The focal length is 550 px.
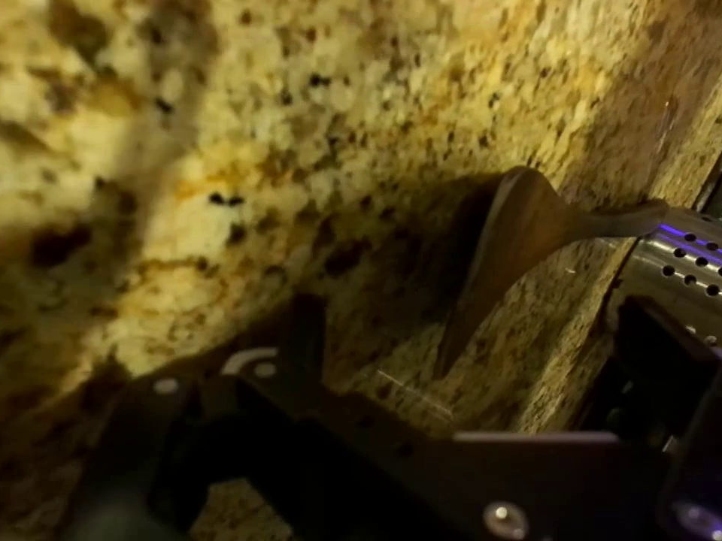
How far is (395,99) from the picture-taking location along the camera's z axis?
0.15m

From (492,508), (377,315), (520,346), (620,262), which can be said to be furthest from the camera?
(620,262)

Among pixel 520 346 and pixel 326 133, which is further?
pixel 520 346

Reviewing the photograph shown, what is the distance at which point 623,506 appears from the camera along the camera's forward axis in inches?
3.17

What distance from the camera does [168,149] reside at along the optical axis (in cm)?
10.6

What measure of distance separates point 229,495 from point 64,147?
0.12 m

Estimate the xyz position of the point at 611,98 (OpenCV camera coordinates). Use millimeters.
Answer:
(111, -77, 245)

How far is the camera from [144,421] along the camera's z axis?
0.10 meters

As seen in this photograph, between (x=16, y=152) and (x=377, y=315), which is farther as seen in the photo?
(x=377, y=315)

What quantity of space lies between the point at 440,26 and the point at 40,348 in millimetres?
120

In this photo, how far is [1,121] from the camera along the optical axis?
85mm

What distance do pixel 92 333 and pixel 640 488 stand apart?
103 millimetres

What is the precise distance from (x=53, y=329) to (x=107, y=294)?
1.1cm

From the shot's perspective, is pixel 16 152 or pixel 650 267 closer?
pixel 16 152

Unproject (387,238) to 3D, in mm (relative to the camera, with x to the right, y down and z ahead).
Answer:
(8, -10, 171)

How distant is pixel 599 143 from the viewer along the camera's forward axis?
10.16 inches

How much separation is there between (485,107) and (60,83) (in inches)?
4.99

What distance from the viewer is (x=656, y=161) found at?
13.26 inches

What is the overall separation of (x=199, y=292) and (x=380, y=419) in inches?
2.25

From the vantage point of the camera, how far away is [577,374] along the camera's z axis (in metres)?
0.45

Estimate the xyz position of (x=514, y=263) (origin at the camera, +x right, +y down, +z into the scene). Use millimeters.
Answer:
(64, -3, 231)

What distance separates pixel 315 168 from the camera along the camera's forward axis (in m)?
0.14

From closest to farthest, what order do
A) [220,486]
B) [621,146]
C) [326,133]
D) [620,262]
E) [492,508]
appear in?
[492,508], [326,133], [220,486], [621,146], [620,262]
